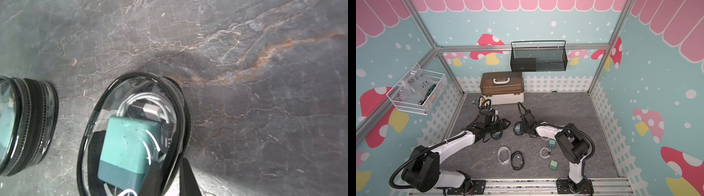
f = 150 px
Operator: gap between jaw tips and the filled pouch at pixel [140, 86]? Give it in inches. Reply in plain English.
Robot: Straight-line range from the fingertips to the filled pouch at pixel [140, 86]: 2 in.
